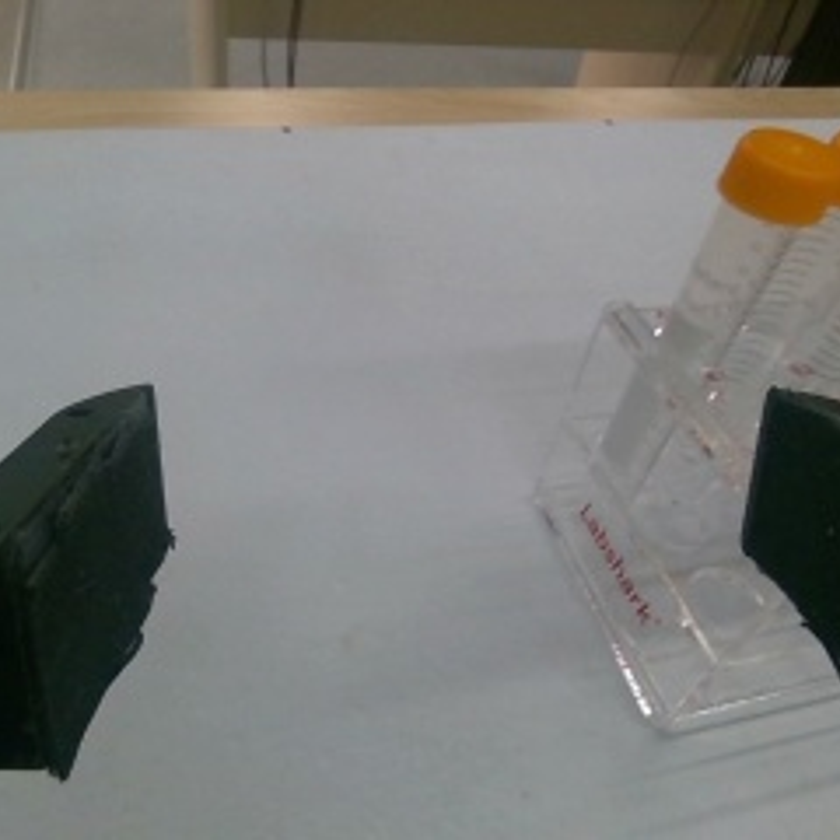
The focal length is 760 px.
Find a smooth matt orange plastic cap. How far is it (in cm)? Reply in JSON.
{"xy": [782, 173], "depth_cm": 14.3}
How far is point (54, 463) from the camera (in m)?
0.075
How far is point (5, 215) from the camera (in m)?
0.314
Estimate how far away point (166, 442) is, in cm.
23.6
